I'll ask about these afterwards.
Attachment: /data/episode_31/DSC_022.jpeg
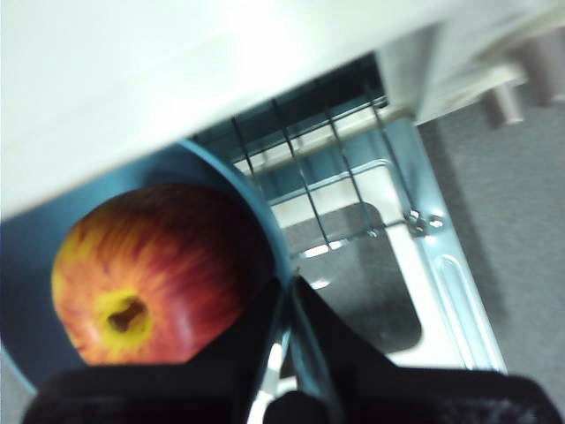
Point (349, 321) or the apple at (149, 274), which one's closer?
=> the apple at (149, 274)
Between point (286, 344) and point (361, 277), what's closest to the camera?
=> point (286, 344)
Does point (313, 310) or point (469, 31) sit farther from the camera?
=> point (313, 310)
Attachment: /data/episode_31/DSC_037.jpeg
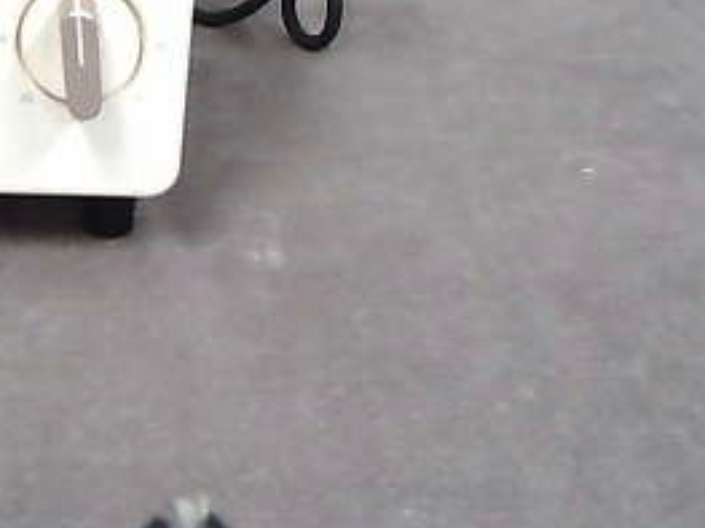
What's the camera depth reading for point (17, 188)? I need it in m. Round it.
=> approximately 0.37m
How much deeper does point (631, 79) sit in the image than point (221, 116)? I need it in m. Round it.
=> approximately 0.11m
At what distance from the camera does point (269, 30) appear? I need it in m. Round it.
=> approximately 0.60m
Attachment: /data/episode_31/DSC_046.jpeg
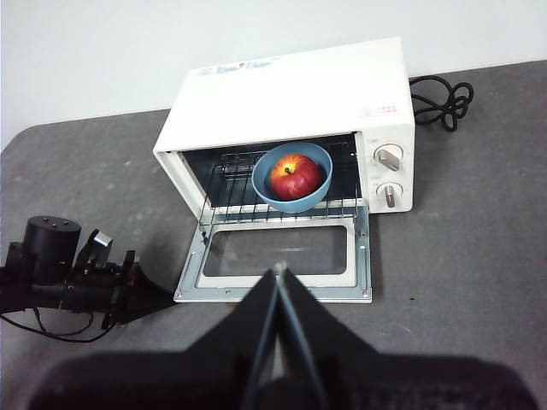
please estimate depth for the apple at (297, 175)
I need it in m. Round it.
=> approximately 0.53m
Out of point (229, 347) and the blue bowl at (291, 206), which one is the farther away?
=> the blue bowl at (291, 206)
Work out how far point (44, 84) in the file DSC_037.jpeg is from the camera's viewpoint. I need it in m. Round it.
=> approximately 0.35m
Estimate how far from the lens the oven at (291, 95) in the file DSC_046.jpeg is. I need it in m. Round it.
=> approximately 0.55m
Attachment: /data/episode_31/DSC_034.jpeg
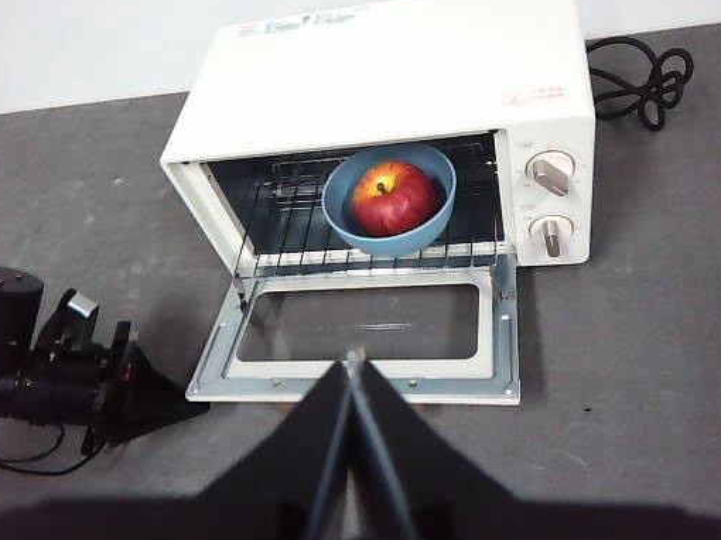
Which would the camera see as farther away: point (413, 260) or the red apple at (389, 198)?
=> point (413, 260)
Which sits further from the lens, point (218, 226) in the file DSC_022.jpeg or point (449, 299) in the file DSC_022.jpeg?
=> point (449, 299) in the file DSC_022.jpeg
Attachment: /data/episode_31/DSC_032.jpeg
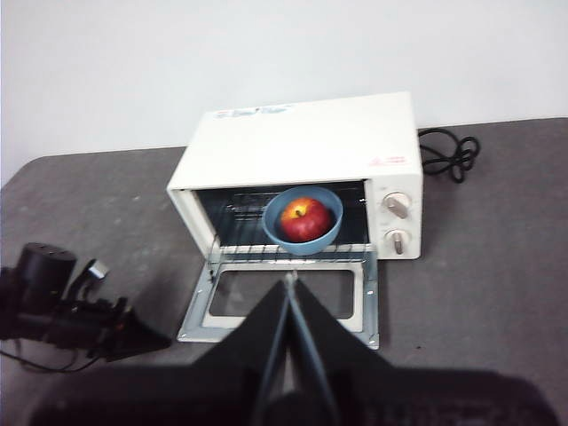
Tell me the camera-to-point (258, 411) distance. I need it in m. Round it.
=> approximately 0.07m
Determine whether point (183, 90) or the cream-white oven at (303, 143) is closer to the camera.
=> the cream-white oven at (303, 143)
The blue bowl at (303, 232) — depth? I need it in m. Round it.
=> approximately 0.56m
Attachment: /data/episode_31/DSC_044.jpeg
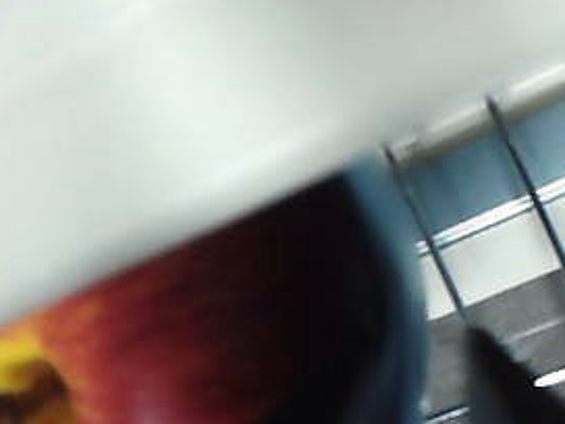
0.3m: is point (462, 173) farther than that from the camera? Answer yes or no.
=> no
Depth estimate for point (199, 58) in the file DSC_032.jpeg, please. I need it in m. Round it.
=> approximately 0.86m
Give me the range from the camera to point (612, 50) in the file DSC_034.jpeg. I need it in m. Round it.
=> approximately 0.80m
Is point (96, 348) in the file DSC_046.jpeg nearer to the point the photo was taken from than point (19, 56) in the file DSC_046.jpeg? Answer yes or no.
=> yes
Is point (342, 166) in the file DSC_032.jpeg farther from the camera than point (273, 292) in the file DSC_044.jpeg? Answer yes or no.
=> yes
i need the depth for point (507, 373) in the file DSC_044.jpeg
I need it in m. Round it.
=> approximately 0.11m
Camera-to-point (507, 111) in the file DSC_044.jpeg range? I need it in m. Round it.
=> approximately 0.21m
